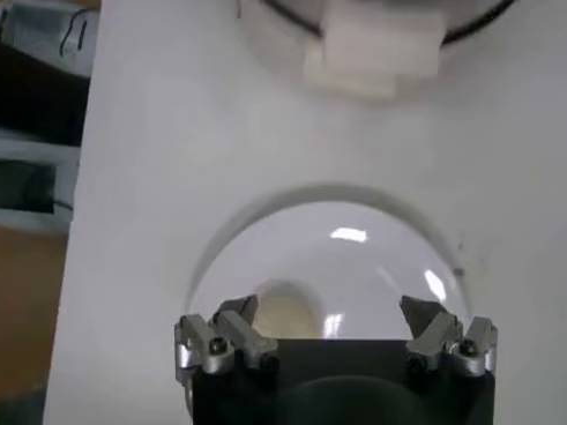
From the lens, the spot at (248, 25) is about 17.2 inches away.
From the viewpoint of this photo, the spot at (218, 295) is 15.8 inches away.
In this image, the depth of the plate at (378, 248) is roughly 16.2 inches.
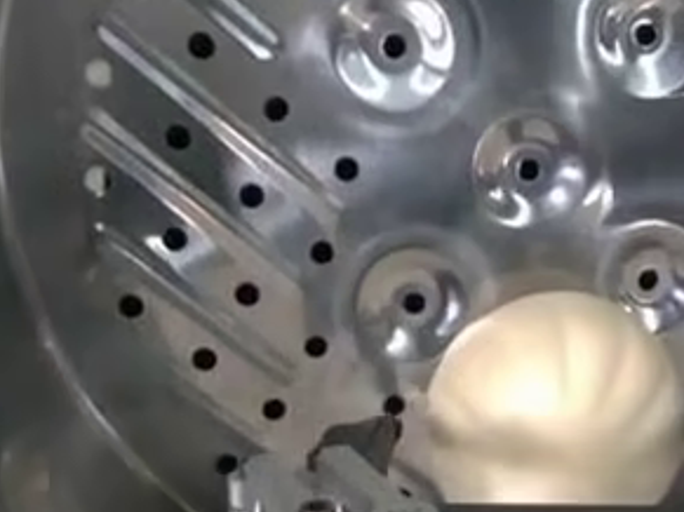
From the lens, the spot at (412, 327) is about 9.7 inches away.
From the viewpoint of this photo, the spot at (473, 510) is 6.5 inches away.
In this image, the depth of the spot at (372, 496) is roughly 6.3 inches.
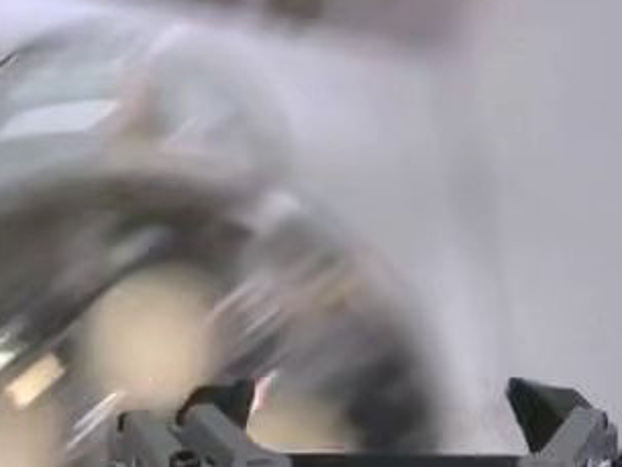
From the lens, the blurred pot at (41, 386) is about 13.6 inches away.
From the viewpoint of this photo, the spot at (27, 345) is 13.9 inches away.
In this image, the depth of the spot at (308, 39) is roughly 30.0 inches.
